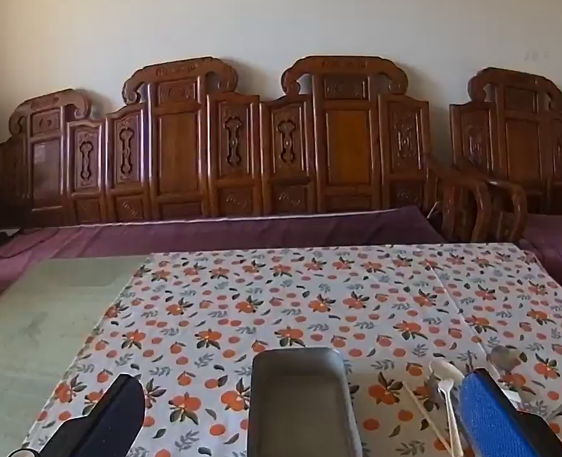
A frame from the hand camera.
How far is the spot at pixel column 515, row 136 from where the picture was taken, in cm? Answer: 150.1 cm.
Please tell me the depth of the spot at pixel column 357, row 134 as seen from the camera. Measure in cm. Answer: 156.0 cm.
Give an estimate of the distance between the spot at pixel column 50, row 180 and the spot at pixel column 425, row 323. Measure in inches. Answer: 70.0 in.
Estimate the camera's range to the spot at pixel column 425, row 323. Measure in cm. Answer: 64.8 cm.
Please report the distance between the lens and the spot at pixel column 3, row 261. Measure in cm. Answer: 128.3 cm.
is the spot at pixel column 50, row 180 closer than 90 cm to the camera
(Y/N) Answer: N.
